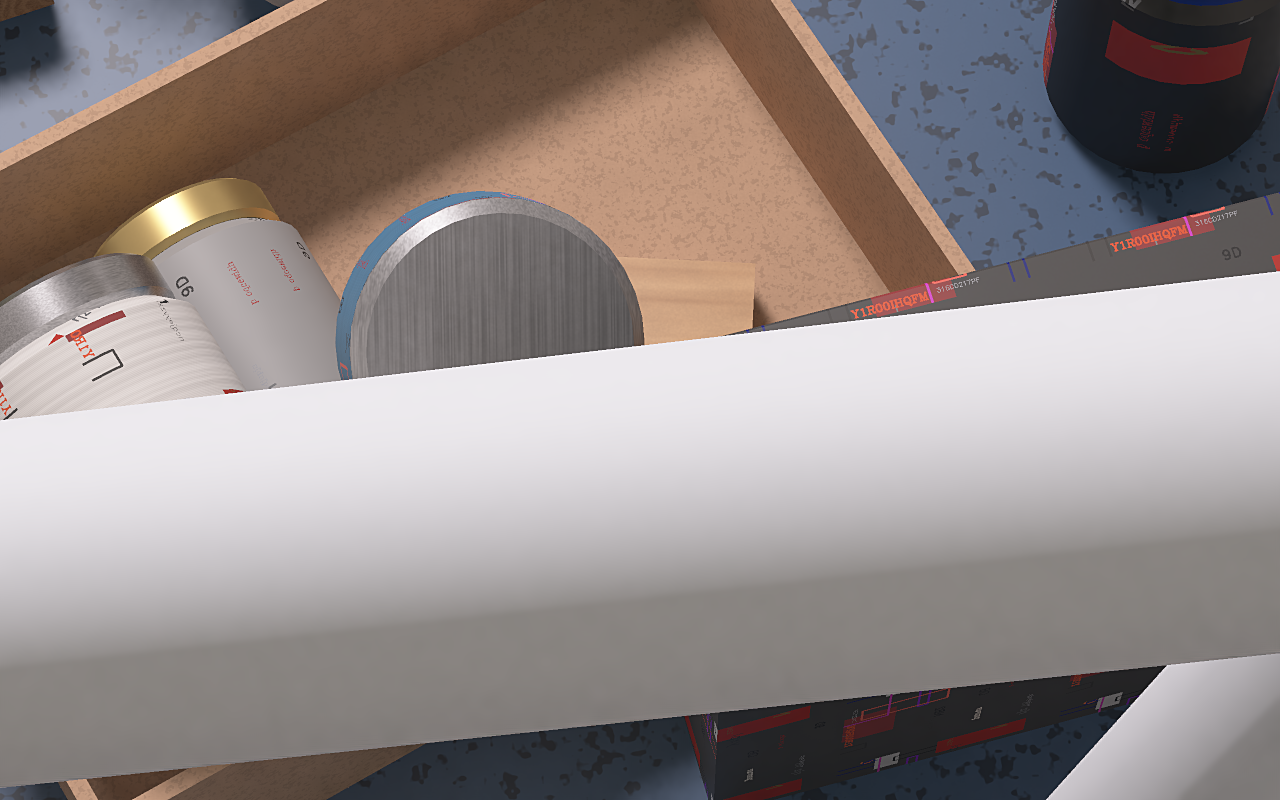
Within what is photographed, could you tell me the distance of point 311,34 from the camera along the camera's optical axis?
1.253 m

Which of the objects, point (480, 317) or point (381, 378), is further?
point (480, 317)

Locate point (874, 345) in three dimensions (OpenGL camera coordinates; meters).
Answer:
(0.039, 0.009, -0.687)

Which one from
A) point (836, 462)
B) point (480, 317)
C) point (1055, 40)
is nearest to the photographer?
point (836, 462)

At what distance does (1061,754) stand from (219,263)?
0.946ft

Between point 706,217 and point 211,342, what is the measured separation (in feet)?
0.642

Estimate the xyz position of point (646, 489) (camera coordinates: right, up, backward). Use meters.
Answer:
(0.001, -0.015, -0.678)

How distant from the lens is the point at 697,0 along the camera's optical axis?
4.316 feet

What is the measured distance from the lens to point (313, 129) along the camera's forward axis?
130.4 centimetres

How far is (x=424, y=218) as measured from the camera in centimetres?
116.3

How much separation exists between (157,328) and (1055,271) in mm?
258

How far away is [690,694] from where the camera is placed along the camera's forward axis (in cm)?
69.2

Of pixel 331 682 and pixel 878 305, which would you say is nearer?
pixel 331 682

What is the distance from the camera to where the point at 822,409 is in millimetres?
678

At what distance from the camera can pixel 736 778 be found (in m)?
1.192

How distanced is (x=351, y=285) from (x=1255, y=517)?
0.547 metres

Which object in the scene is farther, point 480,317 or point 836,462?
point 480,317

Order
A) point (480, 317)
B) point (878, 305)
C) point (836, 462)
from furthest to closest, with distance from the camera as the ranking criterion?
point (480, 317) > point (878, 305) > point (836, 462)

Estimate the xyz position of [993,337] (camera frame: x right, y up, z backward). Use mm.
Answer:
(58, 10, -683)

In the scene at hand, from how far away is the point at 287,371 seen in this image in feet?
3.939

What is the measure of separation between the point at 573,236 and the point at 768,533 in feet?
1.642

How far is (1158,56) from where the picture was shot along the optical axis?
4.012 ft

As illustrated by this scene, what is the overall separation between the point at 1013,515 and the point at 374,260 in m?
0.518
